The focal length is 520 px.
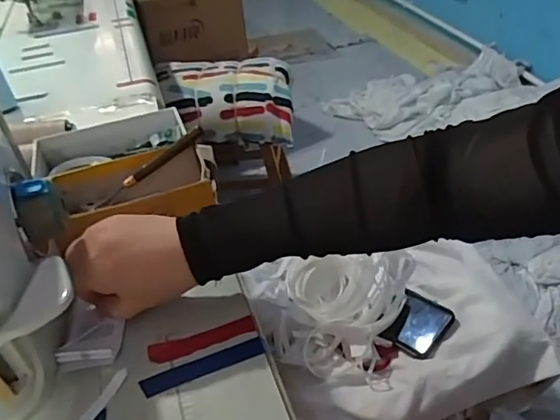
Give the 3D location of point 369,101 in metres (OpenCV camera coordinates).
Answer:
(0.418, -0.504, 2.424)

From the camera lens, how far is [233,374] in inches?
14.44

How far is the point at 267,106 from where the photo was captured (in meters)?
1.56

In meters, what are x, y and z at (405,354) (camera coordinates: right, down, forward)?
(0.161, 0.185, 0.642)

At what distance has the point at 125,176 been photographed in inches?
21.04

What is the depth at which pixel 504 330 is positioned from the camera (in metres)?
0.61

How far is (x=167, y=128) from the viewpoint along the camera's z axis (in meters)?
0.63

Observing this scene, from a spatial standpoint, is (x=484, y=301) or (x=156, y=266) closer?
(x=156, y=266)

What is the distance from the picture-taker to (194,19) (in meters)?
1.85

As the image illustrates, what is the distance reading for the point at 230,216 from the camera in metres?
0.41

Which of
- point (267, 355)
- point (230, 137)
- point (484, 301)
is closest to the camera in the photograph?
point (267, 355)

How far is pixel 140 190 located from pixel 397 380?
37.1 centimetres

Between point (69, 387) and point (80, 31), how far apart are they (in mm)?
982

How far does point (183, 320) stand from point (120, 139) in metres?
0.29

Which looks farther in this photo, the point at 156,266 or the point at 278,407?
the point at 156,266

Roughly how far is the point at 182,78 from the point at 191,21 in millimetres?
346

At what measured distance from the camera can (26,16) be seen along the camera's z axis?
1247 millimetres

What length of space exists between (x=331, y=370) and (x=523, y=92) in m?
1.63

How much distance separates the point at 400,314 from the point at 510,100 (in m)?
1.49

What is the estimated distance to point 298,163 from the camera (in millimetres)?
2210

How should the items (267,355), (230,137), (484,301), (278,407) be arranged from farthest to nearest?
1. (230,137)
2. (484,301)
3. (267,355)
4. (278,407)

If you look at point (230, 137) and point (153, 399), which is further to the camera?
point (230, 137)

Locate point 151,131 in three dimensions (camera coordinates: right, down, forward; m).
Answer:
(-0.150, -0.091, 0.630)
